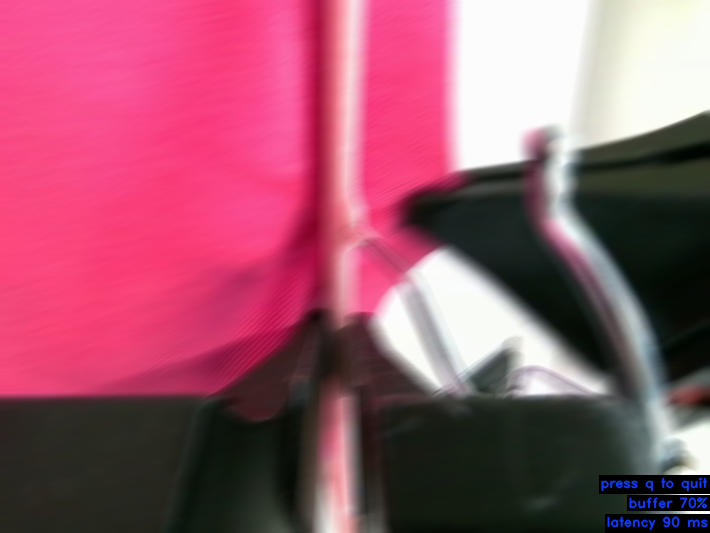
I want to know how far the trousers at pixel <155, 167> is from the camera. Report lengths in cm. About 11.2 cm
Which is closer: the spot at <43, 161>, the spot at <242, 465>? The spot at <242, 465>
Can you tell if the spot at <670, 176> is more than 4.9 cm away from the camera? Yes
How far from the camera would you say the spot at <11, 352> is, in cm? About 10.0 cm
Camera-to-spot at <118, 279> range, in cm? About 11.1 cm
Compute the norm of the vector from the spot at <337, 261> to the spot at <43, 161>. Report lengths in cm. About 7.6 cm
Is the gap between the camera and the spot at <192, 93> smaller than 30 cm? Yes
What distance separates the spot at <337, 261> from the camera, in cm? About 12.8 cm
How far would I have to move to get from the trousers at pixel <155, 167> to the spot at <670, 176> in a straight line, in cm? About 13.2 cm
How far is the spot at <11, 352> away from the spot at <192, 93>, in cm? About 7.6 cm
